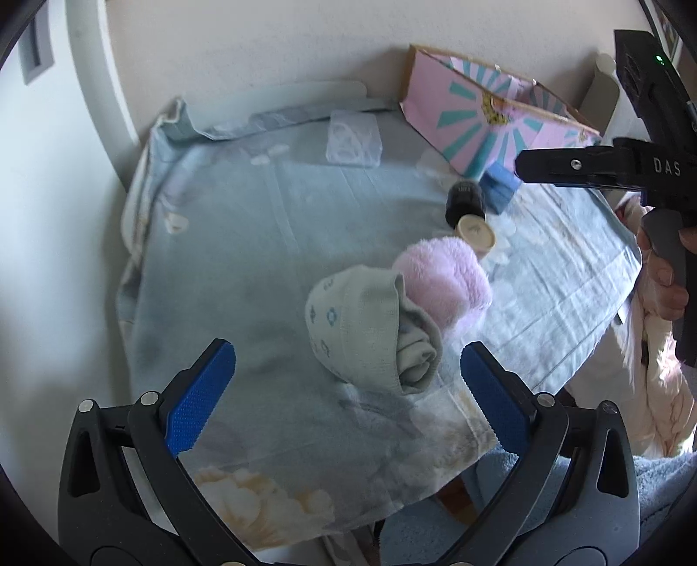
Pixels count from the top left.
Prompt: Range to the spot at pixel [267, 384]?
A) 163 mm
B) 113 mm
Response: A)

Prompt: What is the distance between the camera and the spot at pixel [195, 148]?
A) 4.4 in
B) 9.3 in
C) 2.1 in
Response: B)

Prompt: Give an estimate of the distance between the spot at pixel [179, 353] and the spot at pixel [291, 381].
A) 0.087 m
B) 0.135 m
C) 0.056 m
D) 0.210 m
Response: A)

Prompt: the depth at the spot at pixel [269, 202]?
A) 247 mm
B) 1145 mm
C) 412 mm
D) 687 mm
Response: A)

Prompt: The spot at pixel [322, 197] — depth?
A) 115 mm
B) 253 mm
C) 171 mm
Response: B)

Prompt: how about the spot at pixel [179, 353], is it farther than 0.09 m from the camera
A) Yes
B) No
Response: A)

